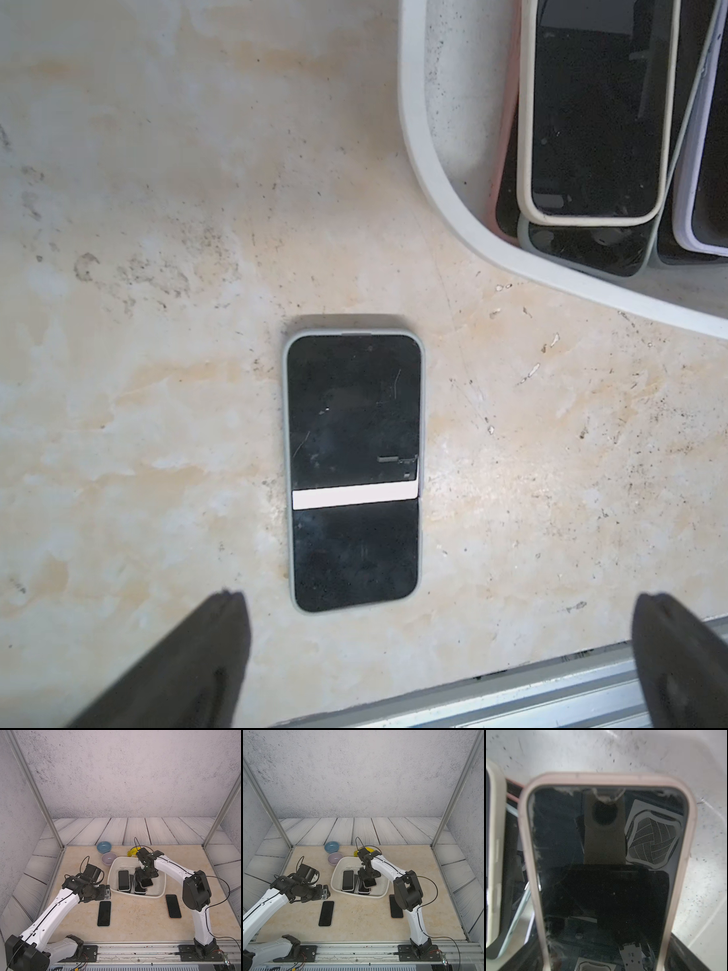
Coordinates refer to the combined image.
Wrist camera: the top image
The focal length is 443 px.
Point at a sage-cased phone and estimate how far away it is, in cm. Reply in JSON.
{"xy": [355, 465], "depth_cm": 23.8}
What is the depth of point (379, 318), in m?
0.238
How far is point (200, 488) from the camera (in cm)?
22.6
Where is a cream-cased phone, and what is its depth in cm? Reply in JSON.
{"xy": [598, 84], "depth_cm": 20.1}
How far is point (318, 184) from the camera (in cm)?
22.0
